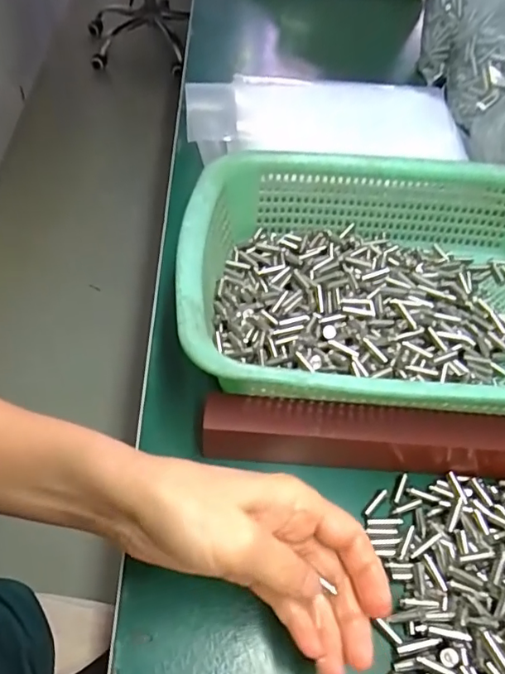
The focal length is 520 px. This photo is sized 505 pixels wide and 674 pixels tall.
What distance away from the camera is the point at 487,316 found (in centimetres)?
38.9

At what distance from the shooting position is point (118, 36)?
2181 mm

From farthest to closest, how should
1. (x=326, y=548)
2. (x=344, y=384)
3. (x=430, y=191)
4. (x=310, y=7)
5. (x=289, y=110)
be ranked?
(x=310, y=7) > (x=289, y=110) > (x=430, y=191) > (x=344, y=384) > (x=326, y=548)

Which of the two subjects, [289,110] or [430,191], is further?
[289,110]

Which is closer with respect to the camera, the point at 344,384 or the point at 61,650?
the point at 344,384

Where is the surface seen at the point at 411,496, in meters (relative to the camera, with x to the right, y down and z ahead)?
(0.098, 0.100, 0.312)

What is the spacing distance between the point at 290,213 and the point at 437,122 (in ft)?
0.867

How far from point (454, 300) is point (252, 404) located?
174mm

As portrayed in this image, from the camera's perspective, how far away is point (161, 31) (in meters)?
2.187

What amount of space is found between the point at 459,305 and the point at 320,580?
0.230 metres

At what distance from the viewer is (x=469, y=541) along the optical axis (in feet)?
0.925

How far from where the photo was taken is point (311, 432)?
0.976ft

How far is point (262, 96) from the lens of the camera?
568 millimetres

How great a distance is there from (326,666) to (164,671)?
0.277 ft

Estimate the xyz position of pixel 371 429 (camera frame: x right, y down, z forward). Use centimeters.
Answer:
(7.0, 5.6, 30.2)

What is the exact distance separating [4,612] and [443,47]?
0.748 metres

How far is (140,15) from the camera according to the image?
7.269 ft

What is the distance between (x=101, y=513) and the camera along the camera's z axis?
22.9 cm

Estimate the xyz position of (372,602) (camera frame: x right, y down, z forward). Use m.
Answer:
(0.055, 0.122, 0.226)

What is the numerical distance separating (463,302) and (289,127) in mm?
307

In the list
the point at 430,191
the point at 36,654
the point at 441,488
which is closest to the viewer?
the point at 441,488

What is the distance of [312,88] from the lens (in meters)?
0.583
